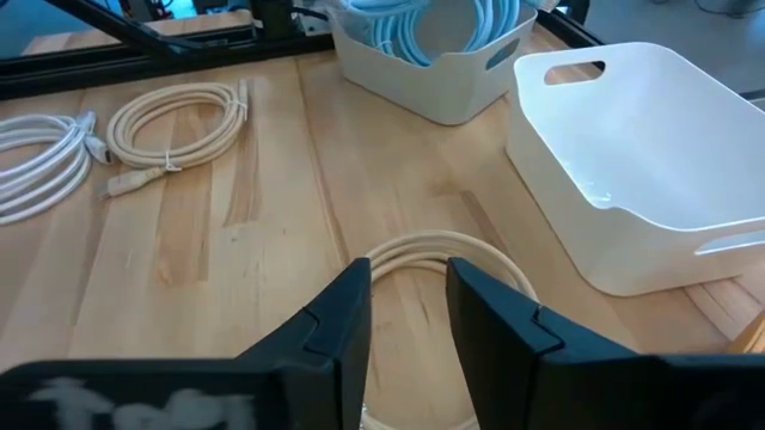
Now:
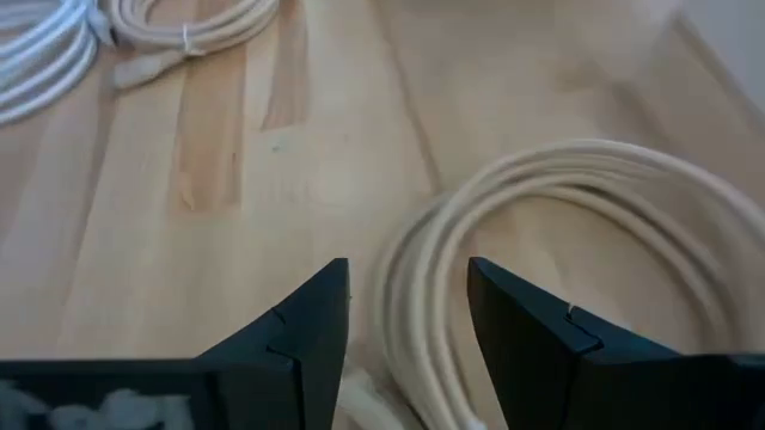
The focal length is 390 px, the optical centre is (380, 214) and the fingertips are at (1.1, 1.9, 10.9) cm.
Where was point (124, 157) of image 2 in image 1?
[114, 247]
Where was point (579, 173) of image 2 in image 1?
[437, 251]
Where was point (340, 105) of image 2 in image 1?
[281, 207]
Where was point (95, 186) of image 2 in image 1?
[90, 268]
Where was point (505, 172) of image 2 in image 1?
[392, 249]
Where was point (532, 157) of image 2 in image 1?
[410, 239]
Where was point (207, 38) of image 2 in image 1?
[183, 159]
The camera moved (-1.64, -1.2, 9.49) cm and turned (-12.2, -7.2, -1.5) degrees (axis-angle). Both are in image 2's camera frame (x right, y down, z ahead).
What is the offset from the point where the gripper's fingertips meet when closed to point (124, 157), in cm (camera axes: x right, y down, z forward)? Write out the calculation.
Same point in image 1: (114, 247)
Lens distortion: small
Corrected for the turn = (114, 247) rotated by (12.2, 7.2, 1.5) degrees = (179, 158)
Parallax in x = 179 - 124 = 55 px
Pixels from centre = 179 - 380 = -201 px
Depth = (focal length * move right - pixels from centre * move ahead) / parallax = (390 * (-1.64) - (-201) * 9.49) / 55 = (-639.6 - (-1907.49)) / 55 = 1267.89 / 55 = 23.1 cm
Right of the camera = (x - centre x) * depth / focal length = (124 - 380) * 23.1 / 390 = -15.2 cm
Down from the camera = (y - centre y) * depth / focal length = (157 - 214) * 23.1 / 390 = -3.4 cm
From the fingertips = (right, down, depth) - fingertips = (-15.2, -3.4, 23.1) - (1.1, 1.9, 10.9) = (-16.3, -5.3, 12.2) cm
Between the fingers? no
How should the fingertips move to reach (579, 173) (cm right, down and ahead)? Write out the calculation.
Same point in image 1: (437, 251)
Lens distortion: small
Corrected for the turn = (437, 251) rotated by (12.2, 7.2, 1.5) degrees = (489, 170)
Parallax in x = 489 - 579 = -90 px
Pixels from centre = 489 - 380 = 109 px
Depth = (focal length * move right - pixels from centre * move ahead) / parallax = (390 * (-1.64) - 109 * 9.49) / (-90) = (-639.6 - 1034.41) / (-90) = -1674.01 / (-90) = 18.6 cm
Right of the camera = (x - centre x) * depth / focal length = (579 - 380) * 18.6 / 390 = 9.5 cm
Down from the camera = (y - centre y) * depth / focal length = (173 - 214) * 18.6 / 390 = -2.0 cm
From the fingertips = (right, down, depth) - fingertips = (9.5, -2.0, 18.6) - (1.1, 1.9, 10.9) = (8.4, -3.9, 7.7) cm
Between the fingers? no
